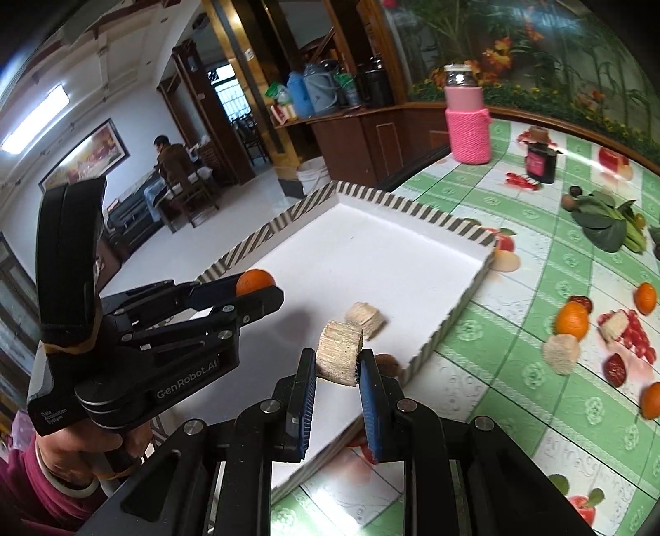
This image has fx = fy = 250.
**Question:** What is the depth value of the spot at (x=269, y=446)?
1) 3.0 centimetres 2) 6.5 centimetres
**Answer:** 2)

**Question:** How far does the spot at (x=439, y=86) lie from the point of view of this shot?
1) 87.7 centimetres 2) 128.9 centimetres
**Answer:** 1)

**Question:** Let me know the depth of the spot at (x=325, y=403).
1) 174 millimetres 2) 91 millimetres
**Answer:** 1)

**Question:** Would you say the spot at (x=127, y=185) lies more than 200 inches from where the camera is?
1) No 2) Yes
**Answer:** 1)

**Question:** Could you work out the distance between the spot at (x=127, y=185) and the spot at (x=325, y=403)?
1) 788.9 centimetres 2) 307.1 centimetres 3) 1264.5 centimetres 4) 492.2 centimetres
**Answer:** 4)

